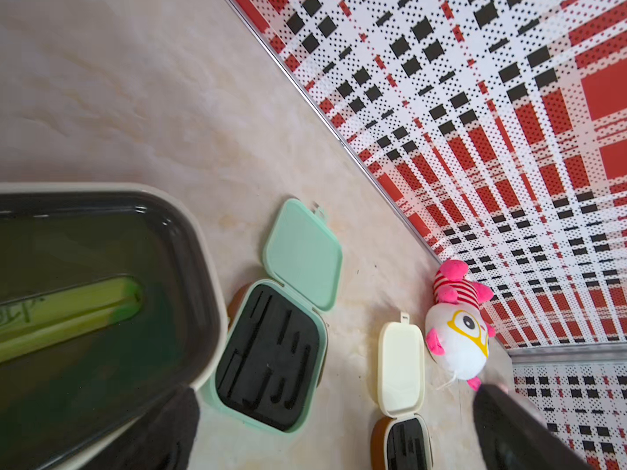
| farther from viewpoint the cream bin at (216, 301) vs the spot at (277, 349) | the spot at (277, 349) |
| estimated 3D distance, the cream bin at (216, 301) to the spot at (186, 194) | 121 millimeters |
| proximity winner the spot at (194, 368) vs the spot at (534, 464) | the spot at (534, 464) |
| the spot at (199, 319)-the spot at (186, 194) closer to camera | the spot at (199, 319) |
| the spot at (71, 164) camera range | 216 millimeters |
